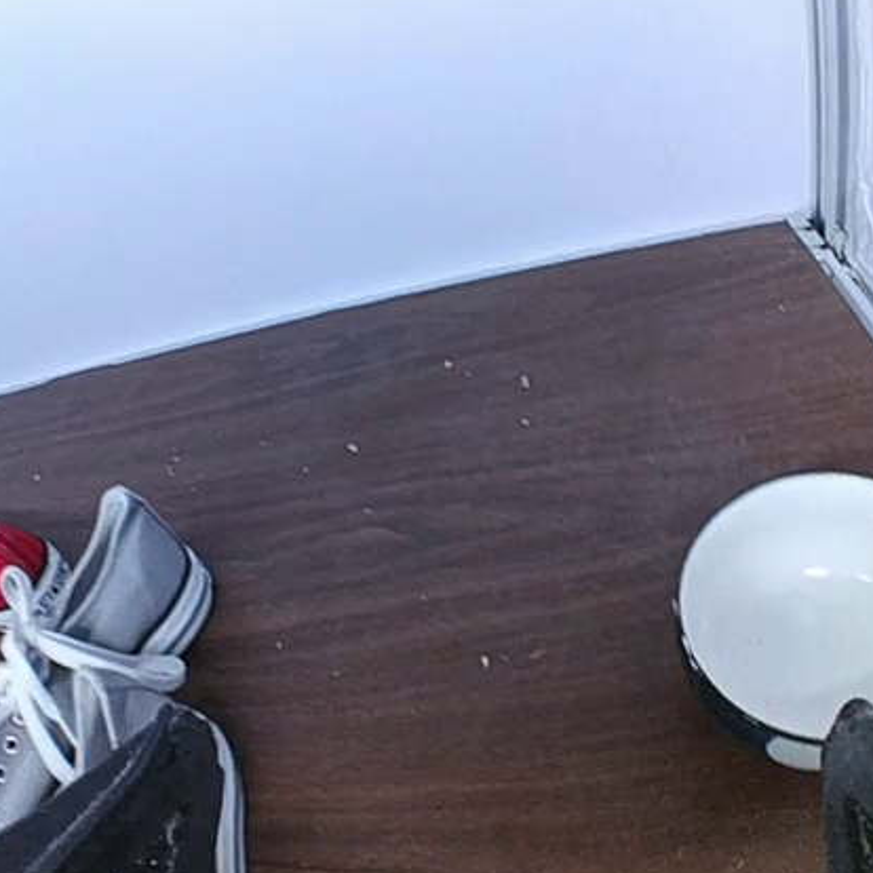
| L/R of the grey canvas shoe at pixel [85, 673] w.r.t. gripper | left |
| TCP to the grey canvas shoe at pixel [85, 673] along tool axis | 11.8 centimetres |
